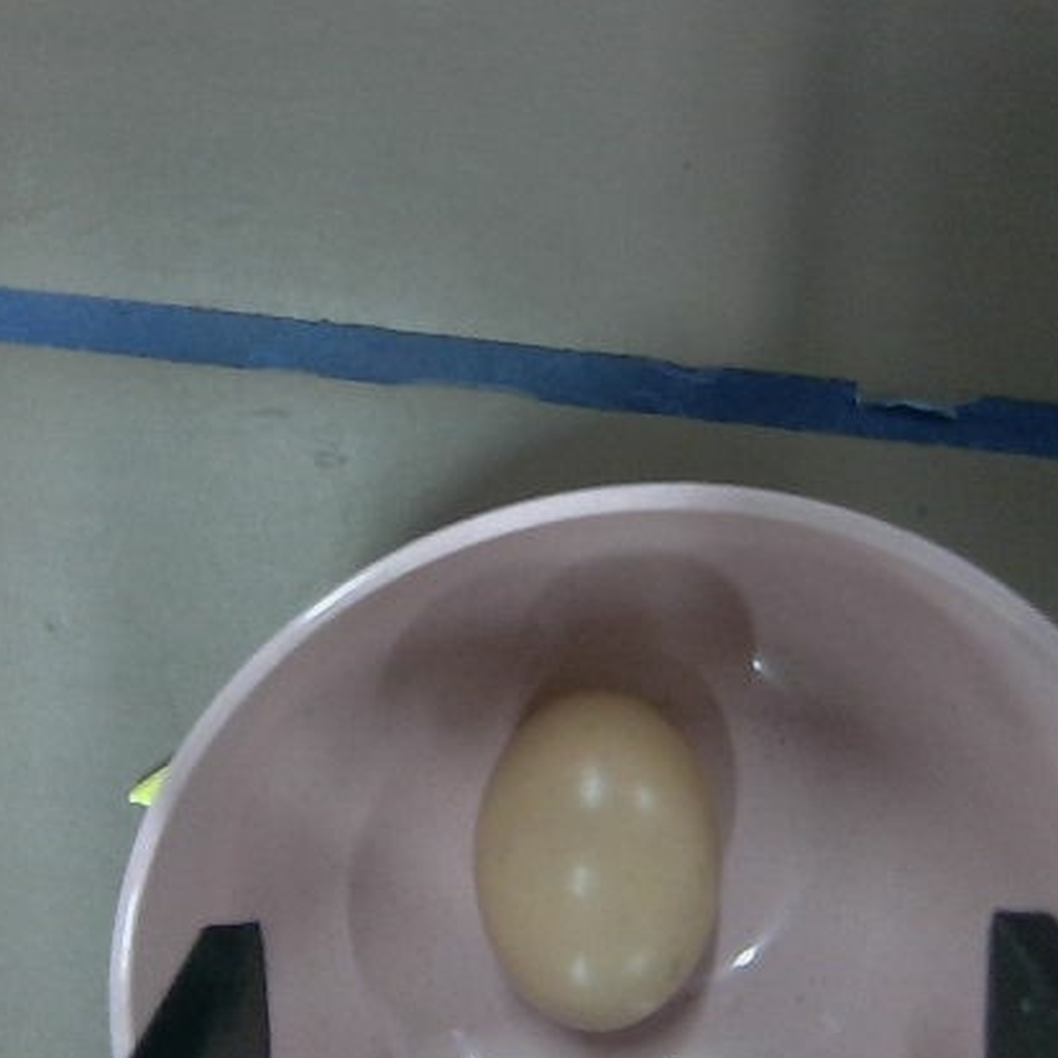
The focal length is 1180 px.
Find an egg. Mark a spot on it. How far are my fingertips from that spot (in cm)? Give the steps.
Where the fingertips would meet: pixel (617, 950), depth ≈ 16.0 cm
Egg: pixel (596, 839), depth ≈ 19.4 cm
Forward = object depth − fingertip depth = 19.4 − 16.0 = 3.4 cm
Right of the fingertips ≈ -0.1 cm
Down from the fingertips ≈ -0.6 cm
Straight-line distance = √(forward² + right² + down²) = √(3.4² + (-0.1)² + (-0.6)²) = 3.5 cm
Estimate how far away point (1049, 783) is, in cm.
17.0
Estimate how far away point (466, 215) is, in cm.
20.9
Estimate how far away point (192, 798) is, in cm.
16.1
